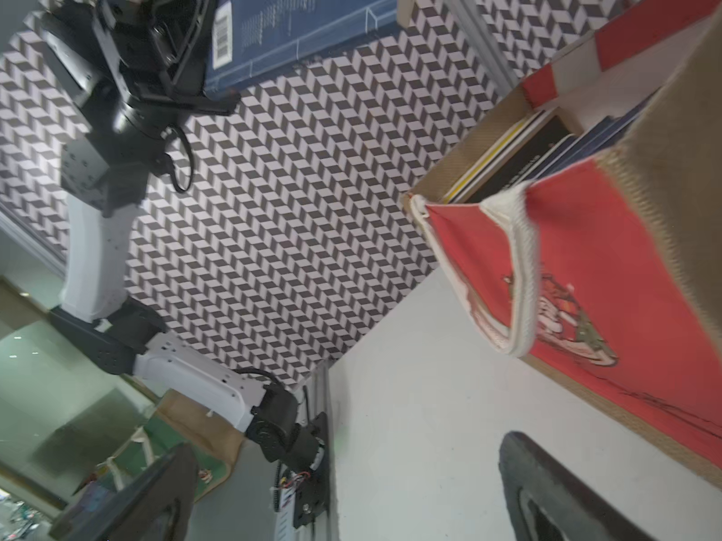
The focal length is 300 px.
Taken left-right from the claw, the navy book seen at (271, 36) is located 3 centimeters left.
The depth of the navy book seen at (271, 36) is 19 centimeters.
